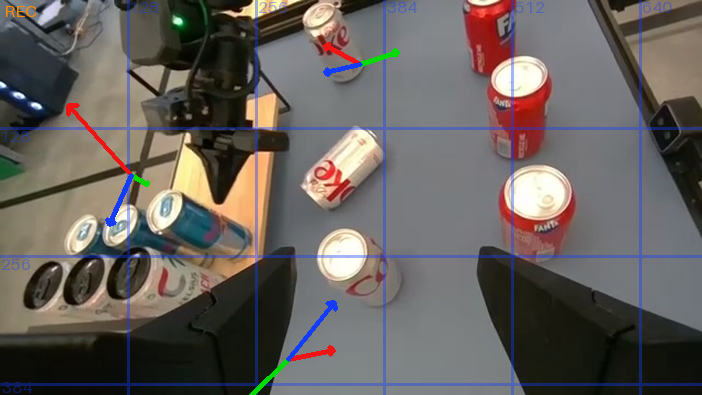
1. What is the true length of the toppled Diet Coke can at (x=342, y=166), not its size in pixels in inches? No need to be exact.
5
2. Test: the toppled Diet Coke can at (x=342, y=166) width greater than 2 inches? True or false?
true
